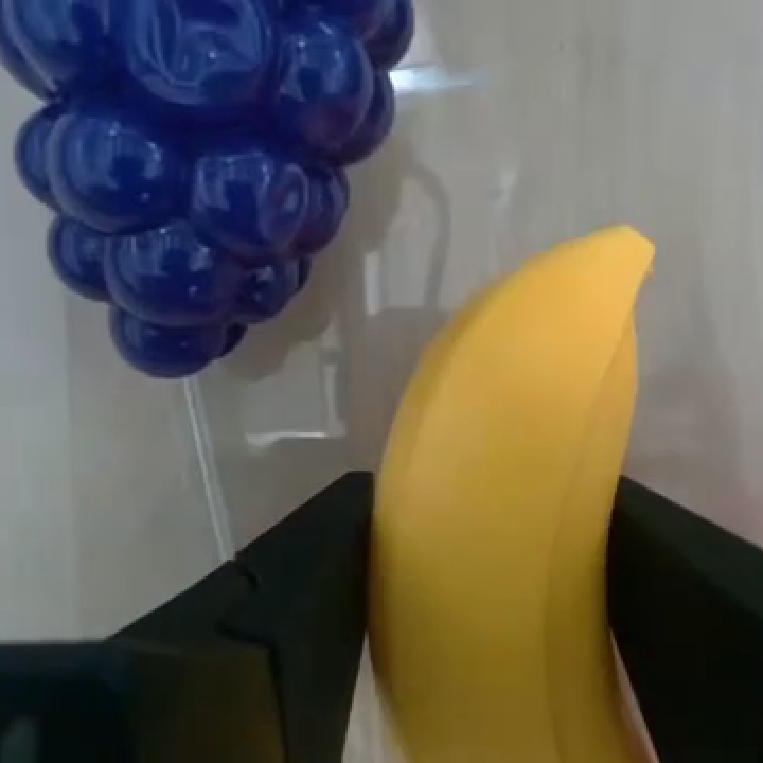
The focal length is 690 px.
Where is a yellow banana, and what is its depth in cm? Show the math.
Location: (509, 435)
Opposite edges: (377, 491), (610, 497)
Size in the image = sqrt((610 - 377)^2 + (497 - 491)^2) = 233 px
Physical size ≈ 2.9 cm
Depth = focal length * physical size / size in the image = 690 * 2.9 / 233 = 8.6 cm
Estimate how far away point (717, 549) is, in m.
0.078
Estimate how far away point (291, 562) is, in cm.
7.4
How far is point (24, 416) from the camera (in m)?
0.104
